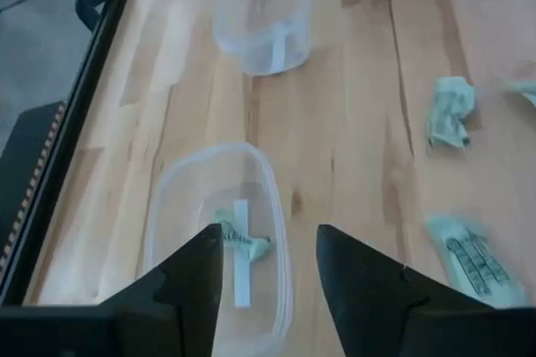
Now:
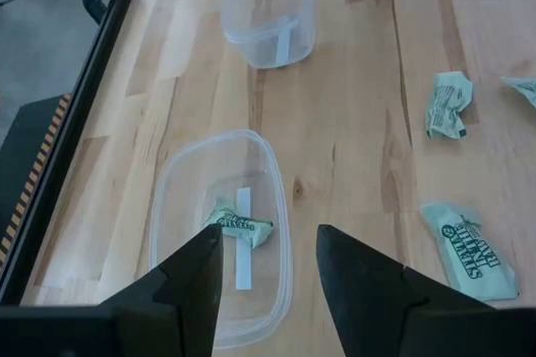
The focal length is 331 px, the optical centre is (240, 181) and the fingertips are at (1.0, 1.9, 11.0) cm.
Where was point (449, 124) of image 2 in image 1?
[451, 132]
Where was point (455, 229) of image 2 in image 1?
[460, 242]
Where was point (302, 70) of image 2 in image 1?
[299, 77]
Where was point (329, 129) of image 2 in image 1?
[327, 138]
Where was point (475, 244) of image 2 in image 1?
[481, 258]
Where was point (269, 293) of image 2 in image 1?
[268, 311]
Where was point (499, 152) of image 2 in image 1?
[506, 160]
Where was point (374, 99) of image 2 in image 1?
[373, 106]
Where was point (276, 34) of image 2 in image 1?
[270, 40]
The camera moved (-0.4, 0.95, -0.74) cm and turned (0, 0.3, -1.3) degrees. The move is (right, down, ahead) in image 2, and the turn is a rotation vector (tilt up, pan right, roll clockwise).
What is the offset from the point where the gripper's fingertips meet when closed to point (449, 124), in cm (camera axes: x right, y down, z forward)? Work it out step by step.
Match in image 1: (451, 132)
Lens distortion: small
Corrected for the turn = (451, 132) rotated by (0, -0.3, 1.3) degrees = (450, 137)
Disparity in y = 137 - 124 = 13 px
Pixels from centre = 137 - 181 = -44 px
Depth = (focal length * move down - pixels from centre * move ahead) / disparity = (331 * 0.95 - (-44) * (-0.74)) / 13 = (314.45 - 32.56) / 13 = 281.89 / 13 = 21.7 cm
Right of the camera ~ 13.9 cm
Down from the camera ~ -3.7 cm
From the fingertips = (right, down, depth) - fingertips = (13.9, -3.7, 21.7) - (1.0, 1.9, 11.0) = (12.9, -5.6, 10.7) cm
Is that point where the fingertips would close? no
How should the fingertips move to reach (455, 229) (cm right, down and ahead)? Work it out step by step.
Match in image 1: (460, 242)
Lens distortion: small
Corrected for the turn = (460, 242) rotated by (0, -0.3, 1.3) degrees = (456, 247)
Disparity in y = 247 - 229 = 18 px
Pixels from centre = 247 - 181 = 66 px
Depth = (focal length * move down - pixels from centre * move ahead) / disparity = (331 * 0.95 - 66 * (-0.74)) / 18 = (314.45 - (-48.84)) / 18 = 363.29 / 18 = 20.2 cm
Right of the camera ~ 13.3 cm
Down from the camera ~ 3.0 cm
From the fingertips = (right, down, depth) - fingertips = (13.3, 3.0, 20.2) - (1.0, 1.9, 11.0) = (12.3, 1.1, 9.2) cm
Is that point where the fingertips would close? no
